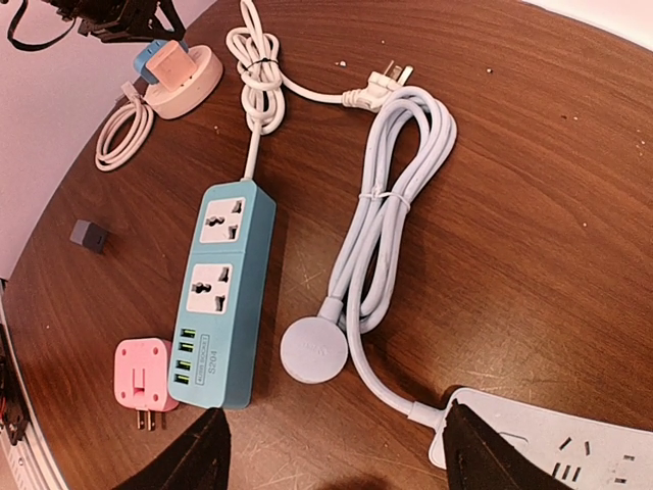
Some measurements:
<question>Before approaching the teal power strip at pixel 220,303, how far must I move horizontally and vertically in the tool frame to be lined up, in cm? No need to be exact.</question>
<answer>left by 7 cm, down by 4 cm</answer>
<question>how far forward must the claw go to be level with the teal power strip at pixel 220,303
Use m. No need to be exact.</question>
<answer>roughly 0.12 m</answer>
